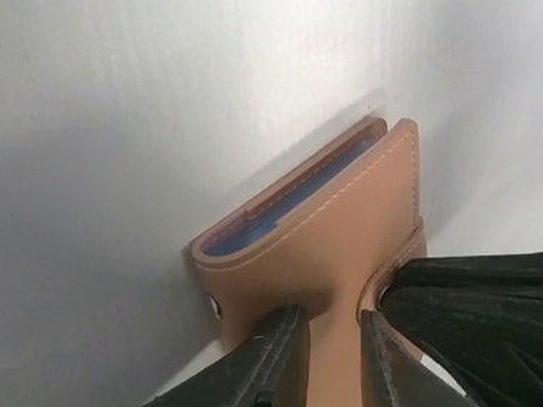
(1) State how much farther from the camera point (x=254, y=225) is than point (x=143, y=42).
Solution: 3.0 cm
(2) State how much farther from the camera the credit card at (x=298, y=198) is than point (x=9, y=325).
Solution: 3.9 cm
(3) Taking depth into account, what's the distance between the card holder at (x=312, y=241) and the credit card at (x=298, y=198)?
Solution: 1.3 cm
(4) Estimate the real-world distance between point (x=524, y=267) and point (x=471, y=360).
Solution: 3.2 cm
(5) Please tell me the depth of the card holder at (x=312, y=241) as seen from the camera.
Solution: 14.0 cm
(6) distance camera point (x=33, y=227)
Solution: 10.6 cm
(7) I need to know: is point (x=524, y=267) over 20 cm from the camera?
Solution: nope
